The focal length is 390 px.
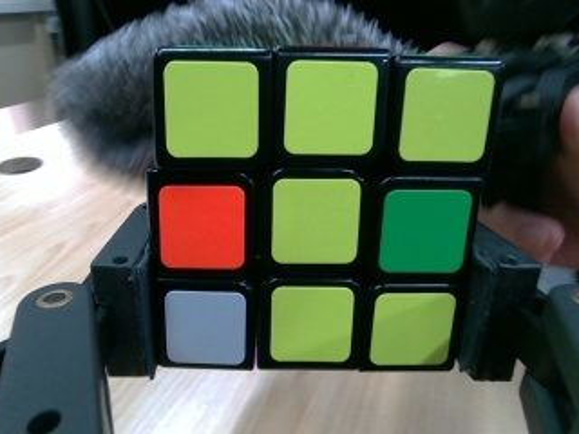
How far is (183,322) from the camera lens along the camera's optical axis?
3.18 inches

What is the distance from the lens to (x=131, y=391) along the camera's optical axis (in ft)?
0.693

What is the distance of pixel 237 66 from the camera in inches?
2.69

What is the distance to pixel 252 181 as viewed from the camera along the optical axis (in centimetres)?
7.4

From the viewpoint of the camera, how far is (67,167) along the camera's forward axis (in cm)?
43.0

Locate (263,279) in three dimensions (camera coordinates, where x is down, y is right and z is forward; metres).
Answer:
(0.013, -0.006, 0.081)

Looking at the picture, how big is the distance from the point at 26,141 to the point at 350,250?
0.538m

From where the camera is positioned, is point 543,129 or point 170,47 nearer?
point 170,47

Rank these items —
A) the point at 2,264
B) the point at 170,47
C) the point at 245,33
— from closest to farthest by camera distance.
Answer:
1. the point at 170,47
2. the point at 245,33
3. the point at 2,264

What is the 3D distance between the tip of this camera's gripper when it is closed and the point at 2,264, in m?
0.281

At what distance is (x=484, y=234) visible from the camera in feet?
0.302

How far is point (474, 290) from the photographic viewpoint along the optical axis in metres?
0.081

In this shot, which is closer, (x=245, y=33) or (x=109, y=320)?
(x=109, y=320)

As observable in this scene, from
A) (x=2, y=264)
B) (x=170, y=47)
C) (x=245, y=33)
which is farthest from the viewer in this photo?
(x=2, y=264)

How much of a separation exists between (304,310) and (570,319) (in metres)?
0.044

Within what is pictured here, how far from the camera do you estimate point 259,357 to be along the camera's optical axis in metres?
0.084

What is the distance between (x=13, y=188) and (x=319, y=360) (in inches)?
16.37

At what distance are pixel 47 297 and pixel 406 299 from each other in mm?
70

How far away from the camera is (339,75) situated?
0.229 ft

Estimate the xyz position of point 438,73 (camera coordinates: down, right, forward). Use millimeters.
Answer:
(-25, 26, 72)

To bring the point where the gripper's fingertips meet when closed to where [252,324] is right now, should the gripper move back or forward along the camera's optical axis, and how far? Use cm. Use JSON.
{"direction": "back", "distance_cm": 3.0}

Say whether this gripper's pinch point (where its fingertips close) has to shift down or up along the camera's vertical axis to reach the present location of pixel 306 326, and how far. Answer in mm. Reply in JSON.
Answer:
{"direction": "down", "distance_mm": 21}

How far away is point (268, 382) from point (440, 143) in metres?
0.193

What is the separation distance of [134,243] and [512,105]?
0.139m

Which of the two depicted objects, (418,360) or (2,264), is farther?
(2,264)

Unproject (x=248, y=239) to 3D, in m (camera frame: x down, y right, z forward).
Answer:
(0.004, -0.008, 0.077)

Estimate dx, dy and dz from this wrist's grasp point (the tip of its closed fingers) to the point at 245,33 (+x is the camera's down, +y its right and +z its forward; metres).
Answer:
(-0.061, -0.014, 0.013)
